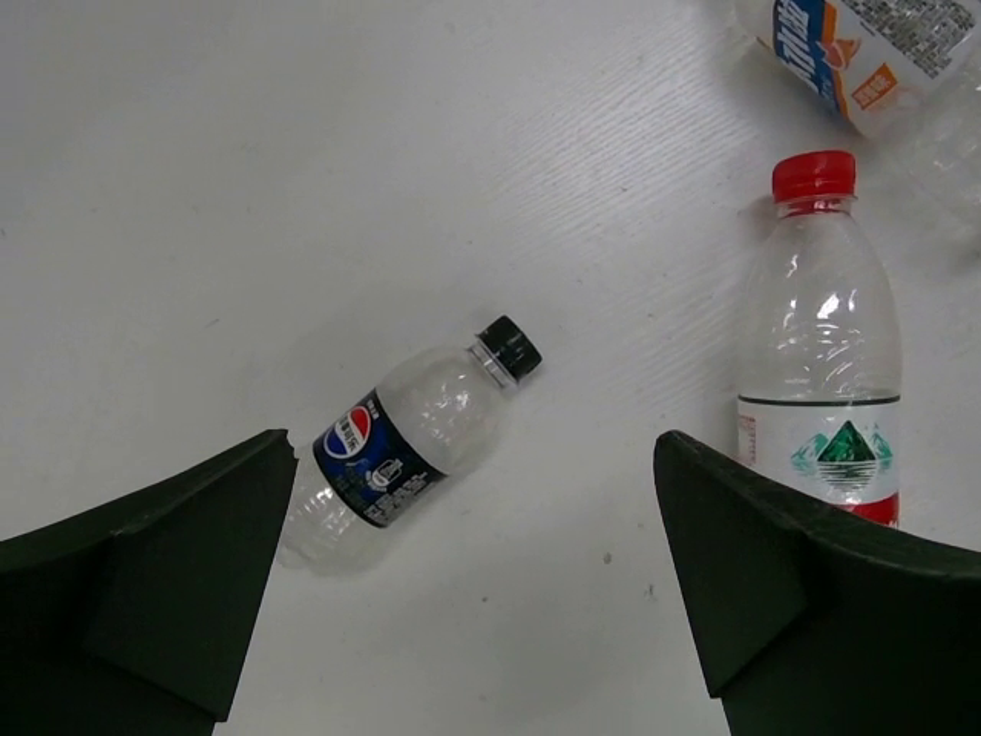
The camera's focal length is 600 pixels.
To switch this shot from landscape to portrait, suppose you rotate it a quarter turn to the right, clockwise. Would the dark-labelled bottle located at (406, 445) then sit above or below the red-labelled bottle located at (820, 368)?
above
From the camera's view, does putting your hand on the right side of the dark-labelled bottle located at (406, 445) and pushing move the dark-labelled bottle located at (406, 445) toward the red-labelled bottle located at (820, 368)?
no
